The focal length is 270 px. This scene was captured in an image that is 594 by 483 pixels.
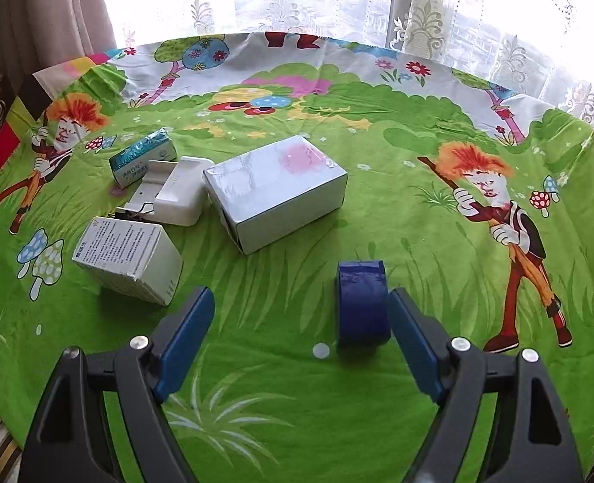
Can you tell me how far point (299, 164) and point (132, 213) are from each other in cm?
14.0

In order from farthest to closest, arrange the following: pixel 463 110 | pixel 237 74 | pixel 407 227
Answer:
pixel 237 74, pixel 463 110, pixel 407 227

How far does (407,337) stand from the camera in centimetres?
9.0

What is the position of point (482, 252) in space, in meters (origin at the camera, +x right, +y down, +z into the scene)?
(0.155, 0.013, 0.184)

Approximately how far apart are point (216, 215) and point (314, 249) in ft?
0.27

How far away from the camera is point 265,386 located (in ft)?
0.44

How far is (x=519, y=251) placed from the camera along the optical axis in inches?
7.21

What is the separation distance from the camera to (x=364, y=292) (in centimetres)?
14.3

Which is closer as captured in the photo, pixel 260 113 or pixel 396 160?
pixel 396 160

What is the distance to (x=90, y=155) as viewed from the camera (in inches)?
10.43

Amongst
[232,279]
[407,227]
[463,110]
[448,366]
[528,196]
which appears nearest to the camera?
[448,366]

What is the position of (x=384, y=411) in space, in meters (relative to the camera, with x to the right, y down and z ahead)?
(0.049, 0.099, 0.124)

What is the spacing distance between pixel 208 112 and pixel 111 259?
25.7 centimetres

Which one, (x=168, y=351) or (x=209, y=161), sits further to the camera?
(x=209, y=161)

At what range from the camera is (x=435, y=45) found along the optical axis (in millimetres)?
329

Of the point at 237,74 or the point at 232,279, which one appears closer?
the point at 232,279

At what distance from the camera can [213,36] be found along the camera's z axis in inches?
15.27

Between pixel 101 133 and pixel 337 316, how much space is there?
0.41 m

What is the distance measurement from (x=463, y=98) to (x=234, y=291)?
1.416 ft

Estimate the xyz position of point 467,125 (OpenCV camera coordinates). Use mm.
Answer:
(247, -161, 298)

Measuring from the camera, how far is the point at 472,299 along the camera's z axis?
16.1cm

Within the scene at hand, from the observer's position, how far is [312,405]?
0.423 ft

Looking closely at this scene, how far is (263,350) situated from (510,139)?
0.42 m
